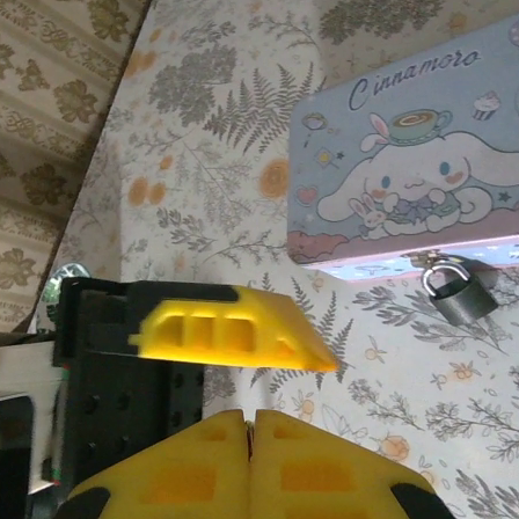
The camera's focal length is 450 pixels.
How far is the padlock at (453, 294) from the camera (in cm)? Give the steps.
True span ≈ 3.0 cm
Opposite edges: (437, 308), (475, 277)
Apparent span = √((475 − 437)² + (308 − 277)²) = 49 px
Depth = focal length × true span / apparent span = 450 × 3.0 / 49 = 27.6 cm
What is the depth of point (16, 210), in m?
0.696
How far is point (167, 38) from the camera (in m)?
0.619
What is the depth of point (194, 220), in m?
0.496
